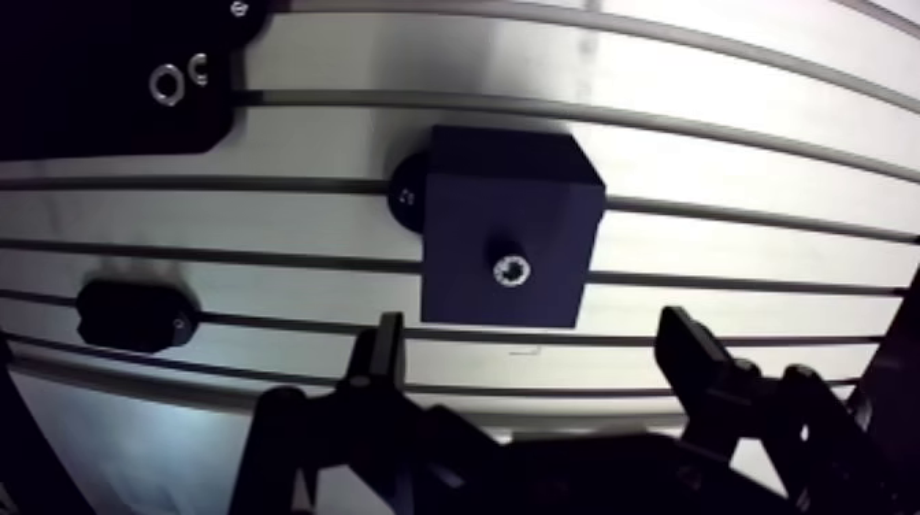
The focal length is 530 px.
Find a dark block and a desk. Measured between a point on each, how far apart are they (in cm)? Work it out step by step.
Dark block: at (473, 180), depth: about 20.8 cm
Desk: at (767, 166), depth: about 27.0 cm
Gap across the image: about 18.7 cm
Depth gap = 27.0 - 20.8 = 6.2 cm
Distance = sqrt(gap across the image^2 + depth gap^2) = sqrt(18.7^2 + 6.2^2) = 19.7 cm
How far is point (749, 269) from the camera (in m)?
0.308
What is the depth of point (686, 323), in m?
0.148
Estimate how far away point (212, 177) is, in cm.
28.9
